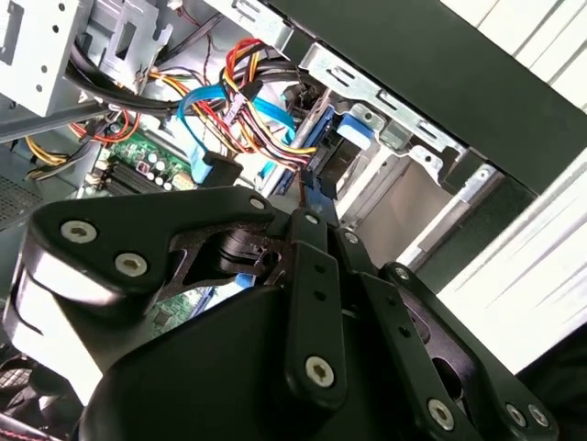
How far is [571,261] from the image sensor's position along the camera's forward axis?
1.184ft

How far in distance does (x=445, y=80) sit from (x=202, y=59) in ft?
0.75

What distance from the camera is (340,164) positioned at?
18.8 centimetres

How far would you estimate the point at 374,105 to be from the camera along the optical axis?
6.32 inches

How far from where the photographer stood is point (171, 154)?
343 mm

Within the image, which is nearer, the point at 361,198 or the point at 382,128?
the point at 382,128

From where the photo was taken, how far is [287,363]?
62 millimetres

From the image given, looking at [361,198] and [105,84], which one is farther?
[361,198]

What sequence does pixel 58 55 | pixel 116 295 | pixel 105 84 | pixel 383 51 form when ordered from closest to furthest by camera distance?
pixel 116 295 → pixel 383 51 → pixel 58 55 → pixel 105 84

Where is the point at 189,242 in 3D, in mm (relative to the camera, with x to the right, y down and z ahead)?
(-26, 6, 92)

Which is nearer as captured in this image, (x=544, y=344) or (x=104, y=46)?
(x=104, y=46)

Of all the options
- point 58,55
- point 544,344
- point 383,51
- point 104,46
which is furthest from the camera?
point 544,344

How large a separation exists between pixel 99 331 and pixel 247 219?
4.8 centimetres

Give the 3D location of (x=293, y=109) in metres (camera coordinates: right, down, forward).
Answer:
(0.002, -0.089, 0.298)

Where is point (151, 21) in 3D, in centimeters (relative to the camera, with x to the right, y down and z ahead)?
(-9.9, -14.0, 25.5)

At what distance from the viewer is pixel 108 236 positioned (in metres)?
0.07

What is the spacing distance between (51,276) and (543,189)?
0.18 metres

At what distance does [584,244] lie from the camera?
35.2 centimetres

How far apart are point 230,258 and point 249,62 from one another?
17.8cm

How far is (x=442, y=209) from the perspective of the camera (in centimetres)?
17.9

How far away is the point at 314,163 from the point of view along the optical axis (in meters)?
0.18

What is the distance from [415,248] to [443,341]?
0.294ft

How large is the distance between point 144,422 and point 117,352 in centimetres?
1.9
